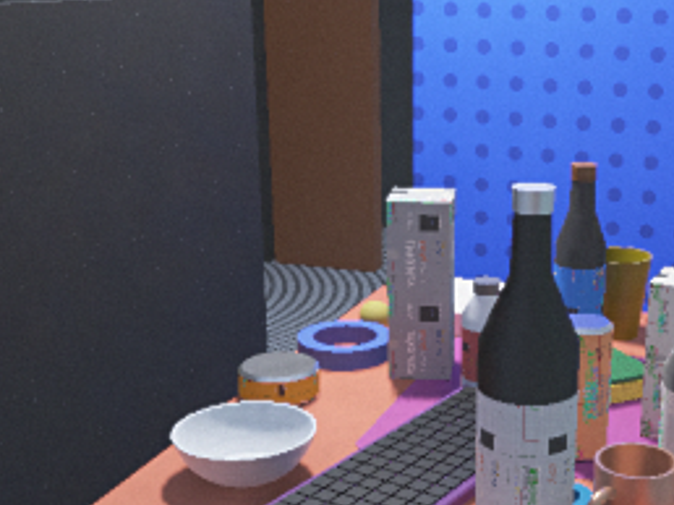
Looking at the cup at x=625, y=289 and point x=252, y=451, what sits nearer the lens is point x=252, y=451.
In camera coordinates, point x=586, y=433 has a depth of 99 cm.
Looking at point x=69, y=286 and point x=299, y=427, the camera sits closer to point x=299, y=427.
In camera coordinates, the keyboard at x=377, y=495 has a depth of 92 cm.
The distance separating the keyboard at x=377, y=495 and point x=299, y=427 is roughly 14 cm.
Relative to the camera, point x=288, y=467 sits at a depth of 97 cm.
